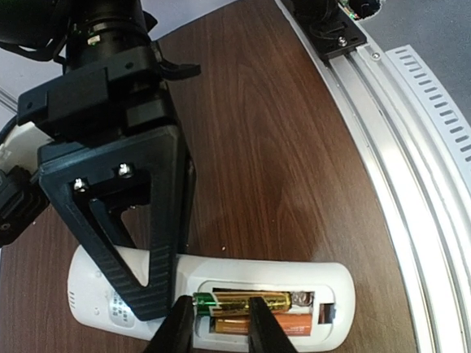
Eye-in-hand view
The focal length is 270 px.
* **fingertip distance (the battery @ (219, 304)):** 0.7 centimetres
